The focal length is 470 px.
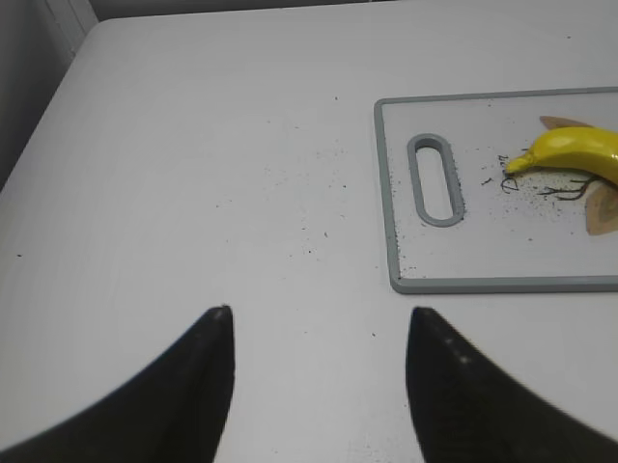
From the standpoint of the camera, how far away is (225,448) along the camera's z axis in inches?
12.16

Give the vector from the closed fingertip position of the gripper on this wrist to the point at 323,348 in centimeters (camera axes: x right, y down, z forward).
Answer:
(0.7, 6.3, 22.4)

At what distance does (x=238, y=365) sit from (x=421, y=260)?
0.161 metres

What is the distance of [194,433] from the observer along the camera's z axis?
0.086 m

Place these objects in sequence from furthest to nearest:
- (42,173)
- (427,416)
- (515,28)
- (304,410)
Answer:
(515,28) → (42,173) → (304,410) → (427,416)

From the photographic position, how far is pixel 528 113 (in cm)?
46.9

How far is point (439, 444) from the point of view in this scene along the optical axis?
0.313ft

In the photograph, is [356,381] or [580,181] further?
[580,181]

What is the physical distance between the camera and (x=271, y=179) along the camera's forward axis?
1.470 ft

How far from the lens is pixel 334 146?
18.47 inches

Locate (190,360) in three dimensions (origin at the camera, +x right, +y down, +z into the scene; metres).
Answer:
(-0.023, 0.027, 0.089)

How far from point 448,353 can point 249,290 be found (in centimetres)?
29.6

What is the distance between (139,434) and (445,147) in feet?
1.390

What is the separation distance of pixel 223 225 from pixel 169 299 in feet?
0.262

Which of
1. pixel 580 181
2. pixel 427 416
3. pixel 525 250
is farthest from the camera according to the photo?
pixel 580 181

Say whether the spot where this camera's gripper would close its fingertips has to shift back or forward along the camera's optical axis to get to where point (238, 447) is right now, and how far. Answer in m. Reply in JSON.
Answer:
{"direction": "forward", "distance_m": 0.189}

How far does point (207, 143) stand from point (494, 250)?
0.293m

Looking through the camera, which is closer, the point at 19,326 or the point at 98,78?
the point at 19,326

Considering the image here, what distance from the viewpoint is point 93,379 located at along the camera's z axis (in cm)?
34.4

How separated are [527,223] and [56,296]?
0.388 metres

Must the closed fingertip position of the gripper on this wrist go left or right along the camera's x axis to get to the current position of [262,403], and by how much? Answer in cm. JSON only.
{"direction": "left", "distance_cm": 3.6}

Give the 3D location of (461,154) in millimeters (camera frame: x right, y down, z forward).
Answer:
(139, -59, 443)

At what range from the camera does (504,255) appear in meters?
0.373

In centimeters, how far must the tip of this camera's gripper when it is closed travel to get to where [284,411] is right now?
22.3

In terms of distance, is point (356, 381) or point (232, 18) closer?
point (356, 381)

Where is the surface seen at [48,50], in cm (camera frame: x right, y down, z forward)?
(-34.4, -21.9, 62.6)

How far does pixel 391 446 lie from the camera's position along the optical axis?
0.991ft
